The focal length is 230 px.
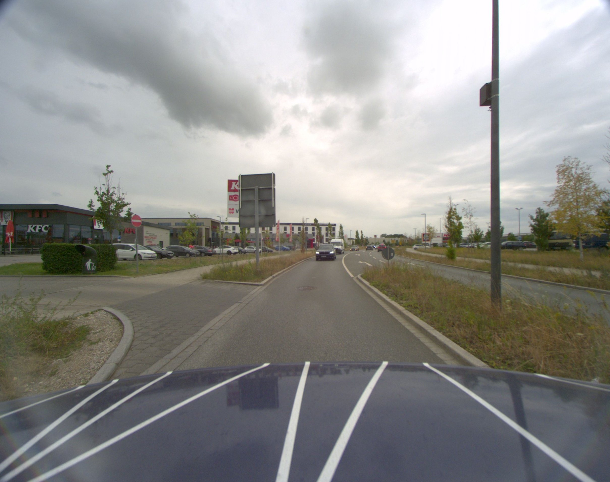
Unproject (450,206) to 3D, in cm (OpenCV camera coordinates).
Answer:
(1197, -281, 1881)

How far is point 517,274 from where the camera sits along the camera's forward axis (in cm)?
1064

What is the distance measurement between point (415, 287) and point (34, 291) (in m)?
12.6

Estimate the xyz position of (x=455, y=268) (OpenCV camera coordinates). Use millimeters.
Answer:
(10173, 1835, 15337)

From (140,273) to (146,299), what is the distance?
6393 millimetres

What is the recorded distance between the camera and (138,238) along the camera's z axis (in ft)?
147

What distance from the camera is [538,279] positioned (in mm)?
9697

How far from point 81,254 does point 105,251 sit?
175 centimetres

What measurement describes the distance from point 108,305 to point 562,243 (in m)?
38.1

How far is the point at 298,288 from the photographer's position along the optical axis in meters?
8.59

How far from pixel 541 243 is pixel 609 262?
2296cm

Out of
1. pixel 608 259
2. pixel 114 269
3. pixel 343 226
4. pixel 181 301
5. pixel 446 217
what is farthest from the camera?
pixel 343 226

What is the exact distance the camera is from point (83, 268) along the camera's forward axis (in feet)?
37.0

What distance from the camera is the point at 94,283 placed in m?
9.40

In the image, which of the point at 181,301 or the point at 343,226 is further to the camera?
the point at 343,226

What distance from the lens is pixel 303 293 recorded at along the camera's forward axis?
25.8 ft

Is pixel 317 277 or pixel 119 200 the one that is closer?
pixel 317 277

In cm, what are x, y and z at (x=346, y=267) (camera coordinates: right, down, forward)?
(294, 186, 1596)

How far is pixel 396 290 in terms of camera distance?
24.0 ft

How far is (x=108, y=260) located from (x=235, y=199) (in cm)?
5382

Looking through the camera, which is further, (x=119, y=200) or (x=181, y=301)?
(x=119, y=200)

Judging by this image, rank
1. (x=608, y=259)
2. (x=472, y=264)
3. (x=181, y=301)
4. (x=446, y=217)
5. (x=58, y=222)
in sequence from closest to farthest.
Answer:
1. (x=181, y=301)
2. (x=608, y=259)
3. (x=472, y=264)
4. (x=446, y=217)
5. (x=58, y=222)

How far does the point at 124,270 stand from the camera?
1359cm
